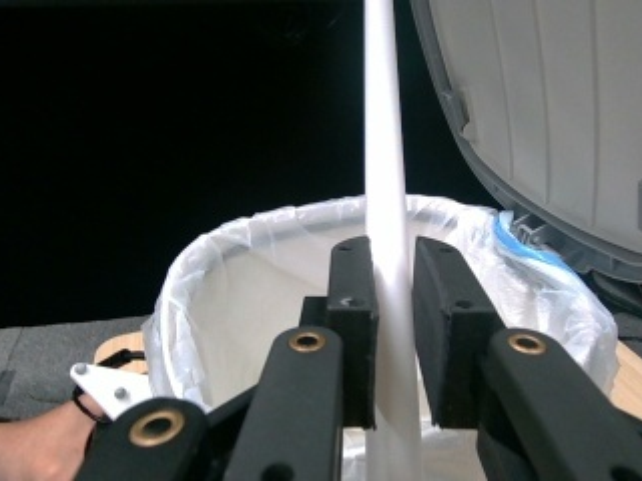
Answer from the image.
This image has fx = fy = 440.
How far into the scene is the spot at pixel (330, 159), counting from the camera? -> 45 inches.
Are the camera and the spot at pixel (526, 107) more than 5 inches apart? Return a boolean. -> True
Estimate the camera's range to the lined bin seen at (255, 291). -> 12 inches.
